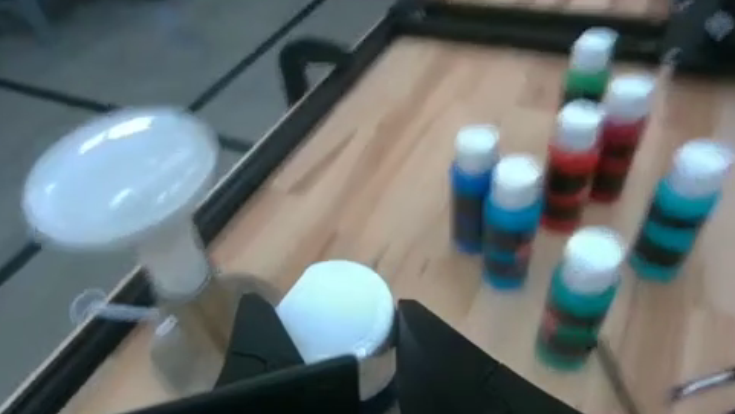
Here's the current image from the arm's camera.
| point [80, 381] distance from viewpoint | 0.34 meters. |
| sensor-to-point [353, 159] distance | 0.48 meters. |
| point [670, 271] depth | 0.34 meters. |
| front-most of point [567, 29], point [84, 168] | Point [84, 168]. |
| closer to camera (point [512, 254] vs point [20, 303]) | Point [512, 254]. |
